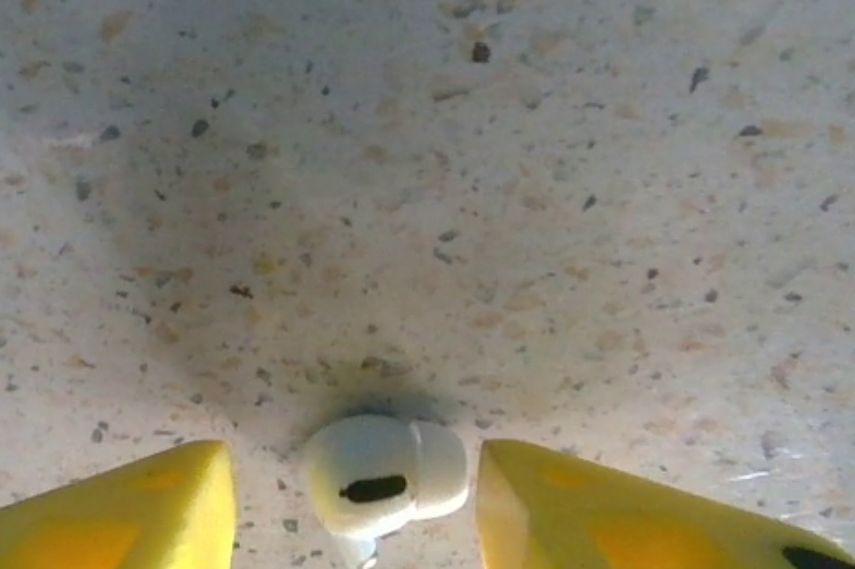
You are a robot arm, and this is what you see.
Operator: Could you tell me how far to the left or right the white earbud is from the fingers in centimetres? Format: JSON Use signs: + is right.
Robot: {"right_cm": 0.3}
